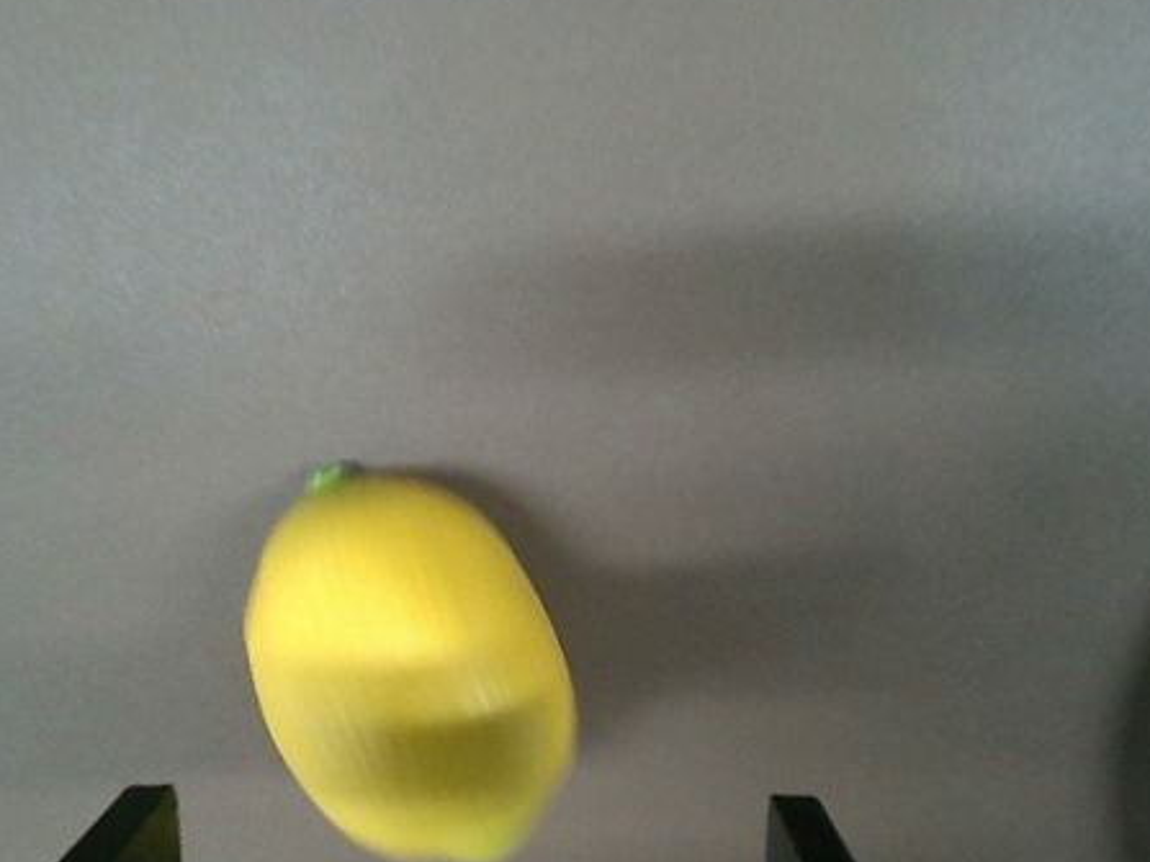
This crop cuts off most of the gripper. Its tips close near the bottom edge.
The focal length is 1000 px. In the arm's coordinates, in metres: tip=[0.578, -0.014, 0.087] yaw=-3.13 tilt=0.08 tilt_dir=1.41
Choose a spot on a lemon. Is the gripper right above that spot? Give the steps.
Lemon: at (407, 660)
Spot straight below the gripper: (490, 735)
Offset right in the picture ≈ -0.016 m
Offset up in the picture ≈ 0.017 m
Picture right, in the arm's axes = (cos(yaw), sin(yaw)) = (cos(-3.13), sin(-3.13)) = (-1.000, -0.012)
Picture up, in the arm's axes = (-sin(yaw), cos(yaw)) = (0.012, -1.000)
Move = offset right × picture right + offset up × picture up = -0.016 × (-1.000, -0.012) + 0.017 × (0.012, -1.000) = (0.016, -0.017) m
Target = tip + move = (0.578, -0.014) + (0.016, -0.017) = (0.594, -0.031) m
Distance to move = √(0.016² + (-0.017)²) = 0.023 m
Lined up (within 0.02 m)? 0.023 ≥ 0.02, so no
